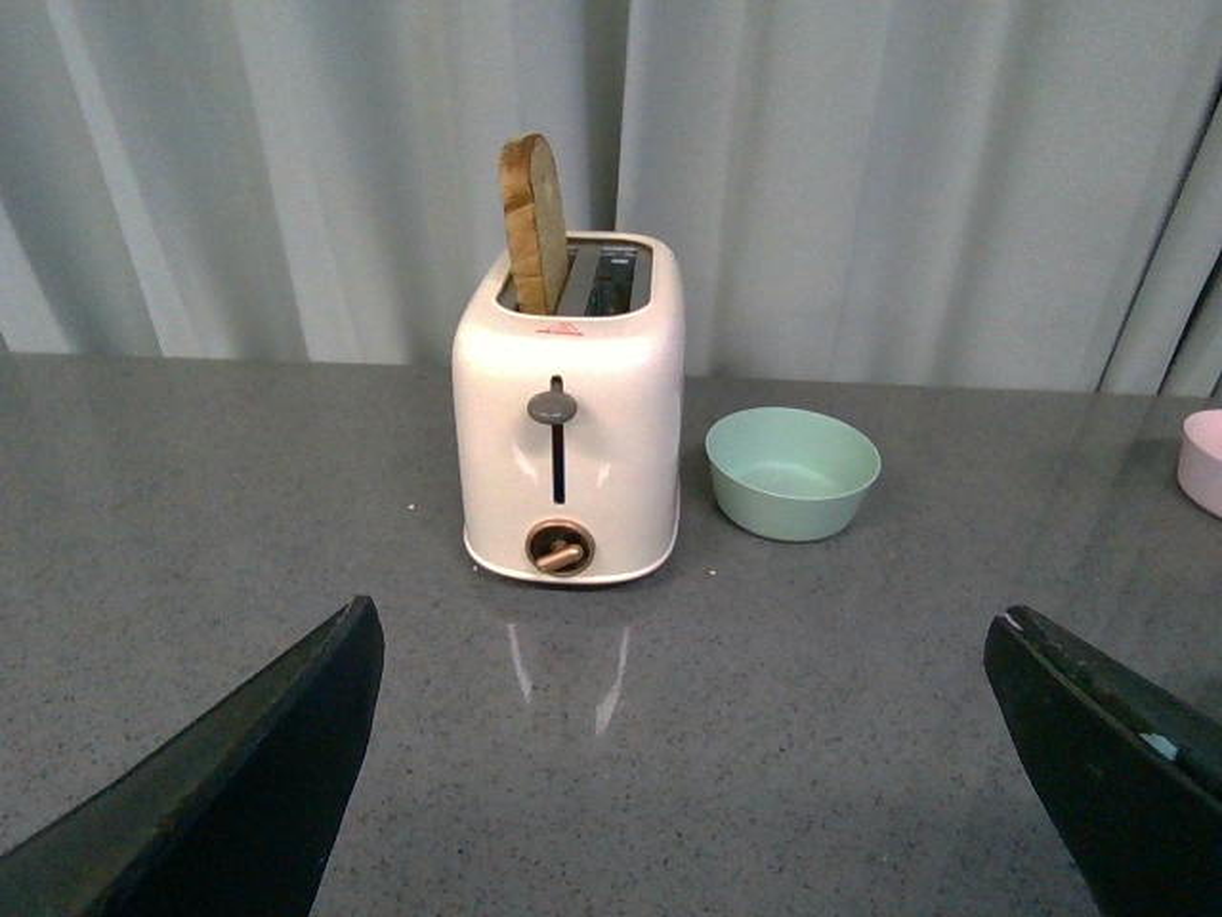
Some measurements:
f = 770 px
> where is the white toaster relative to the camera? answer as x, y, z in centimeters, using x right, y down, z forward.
(-2.2, -3.6, 37.5)
